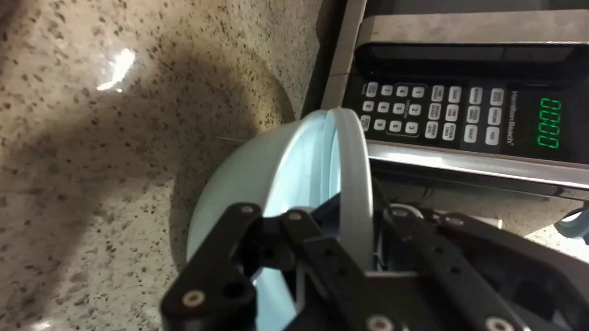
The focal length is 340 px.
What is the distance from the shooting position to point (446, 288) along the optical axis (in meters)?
0.08

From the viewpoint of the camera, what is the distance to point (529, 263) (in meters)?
0.10

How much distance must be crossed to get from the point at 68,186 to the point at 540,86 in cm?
34.4

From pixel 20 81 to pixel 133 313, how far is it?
13.4 cm

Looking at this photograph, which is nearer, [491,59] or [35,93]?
[35,93]

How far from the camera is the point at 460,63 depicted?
30.0 cm

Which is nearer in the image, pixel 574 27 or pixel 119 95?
pixel 119 95

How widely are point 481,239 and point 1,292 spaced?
178 millimetres

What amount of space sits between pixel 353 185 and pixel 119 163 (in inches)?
4.67

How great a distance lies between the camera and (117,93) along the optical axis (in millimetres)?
165

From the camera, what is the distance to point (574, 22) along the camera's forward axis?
0.26 m

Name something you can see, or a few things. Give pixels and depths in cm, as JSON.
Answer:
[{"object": "bowl", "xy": [234, 184], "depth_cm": 18.5}, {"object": "lid", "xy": [354, 184], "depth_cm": 13.9}]

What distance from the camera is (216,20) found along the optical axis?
224 millimetres

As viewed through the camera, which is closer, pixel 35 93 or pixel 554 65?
pixel 35 93

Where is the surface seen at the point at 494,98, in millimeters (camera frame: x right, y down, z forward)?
(172, -59, 294)

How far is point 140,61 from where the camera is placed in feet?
0.57

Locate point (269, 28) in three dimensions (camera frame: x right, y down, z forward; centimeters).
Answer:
(-2.3, -11.8, 28.8)

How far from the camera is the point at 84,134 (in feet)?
0.50
